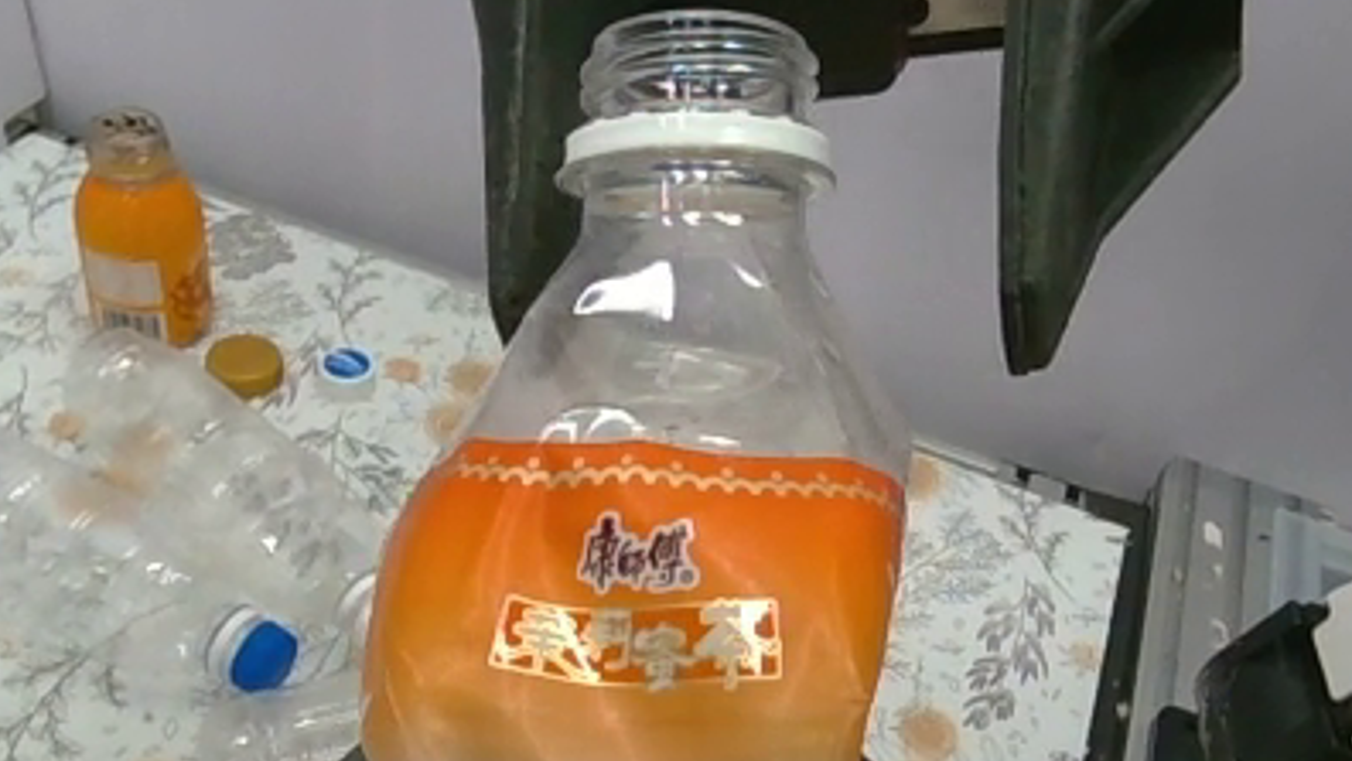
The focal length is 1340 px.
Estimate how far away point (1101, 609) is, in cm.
68.0
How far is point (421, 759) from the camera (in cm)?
10.6
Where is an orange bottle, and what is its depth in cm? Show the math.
Pixel: (138, 213)
Edge pixels: (130, 109), (151, 337)
Apparent size = sqrt((151 - 130)**2 + (337 - 109)**2) = 229 px
Actual size ~ 11.3 cm
Depth = focal length * actual size / apparent size = 1340 * 11.3 / 229 = 66.1 cm
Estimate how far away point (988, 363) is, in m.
0.761
